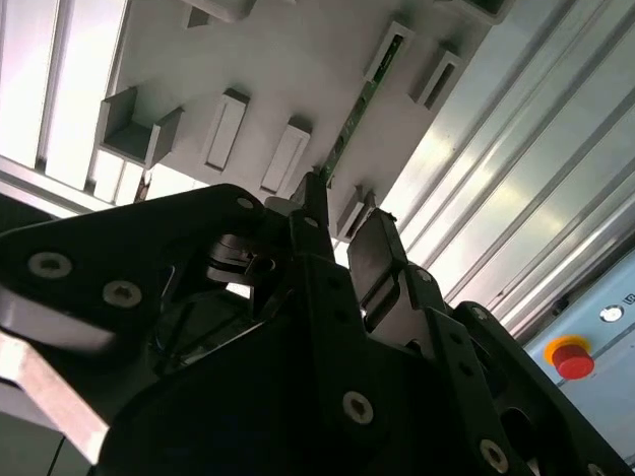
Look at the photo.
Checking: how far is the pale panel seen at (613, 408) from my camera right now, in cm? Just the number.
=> 38.8
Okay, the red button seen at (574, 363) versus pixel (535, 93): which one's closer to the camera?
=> pixel (535, 93)
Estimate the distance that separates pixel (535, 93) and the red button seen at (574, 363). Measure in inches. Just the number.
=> 8.6
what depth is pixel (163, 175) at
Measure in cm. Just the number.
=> 31.6
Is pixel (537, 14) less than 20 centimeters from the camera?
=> no
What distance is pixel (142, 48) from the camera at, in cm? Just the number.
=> 25.9
